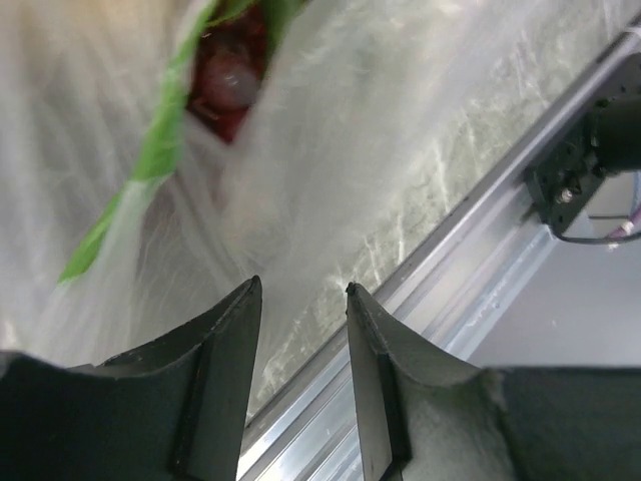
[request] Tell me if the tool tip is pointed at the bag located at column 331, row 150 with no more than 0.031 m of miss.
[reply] Yes.
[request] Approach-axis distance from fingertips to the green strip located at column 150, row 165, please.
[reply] Approximately 0.055 m.
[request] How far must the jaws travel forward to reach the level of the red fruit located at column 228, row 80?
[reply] Approximately 0.097 m.
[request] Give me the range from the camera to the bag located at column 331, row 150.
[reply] Approximately 0.221 m.
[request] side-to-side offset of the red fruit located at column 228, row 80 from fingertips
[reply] 0.039 m left.
